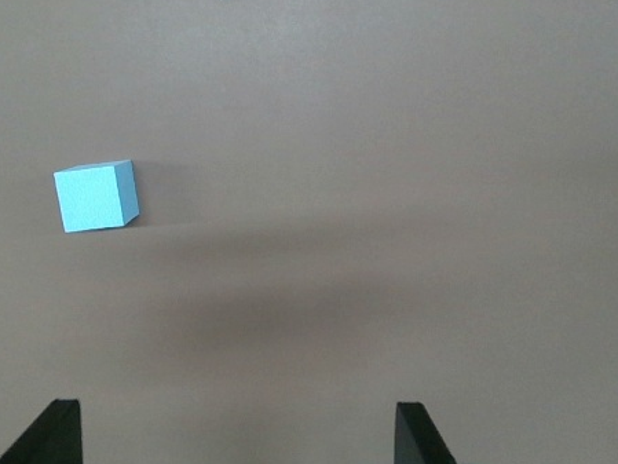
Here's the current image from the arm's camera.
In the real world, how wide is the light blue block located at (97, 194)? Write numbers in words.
eight centimetres
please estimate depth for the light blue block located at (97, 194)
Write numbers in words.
fifty-one centimetres
